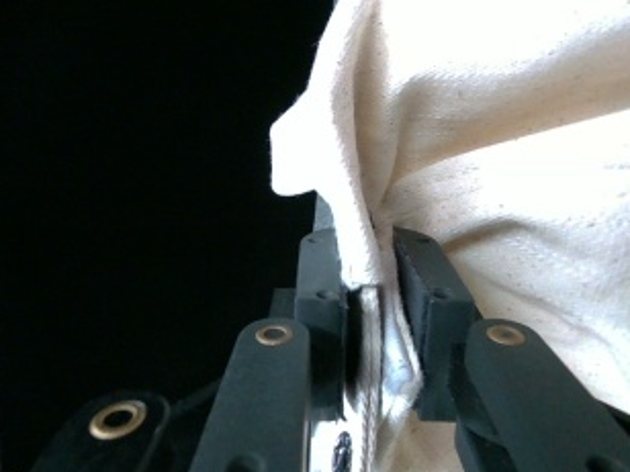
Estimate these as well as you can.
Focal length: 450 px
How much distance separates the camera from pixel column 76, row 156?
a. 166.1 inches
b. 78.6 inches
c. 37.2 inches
c.
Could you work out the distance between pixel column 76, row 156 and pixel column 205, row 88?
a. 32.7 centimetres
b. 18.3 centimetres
a.
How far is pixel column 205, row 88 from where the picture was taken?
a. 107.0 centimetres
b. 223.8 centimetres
a.
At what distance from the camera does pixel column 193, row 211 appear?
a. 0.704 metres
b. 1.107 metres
b.
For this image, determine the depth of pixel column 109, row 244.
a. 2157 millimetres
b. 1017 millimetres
b.
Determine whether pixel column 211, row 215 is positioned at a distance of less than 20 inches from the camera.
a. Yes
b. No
b.
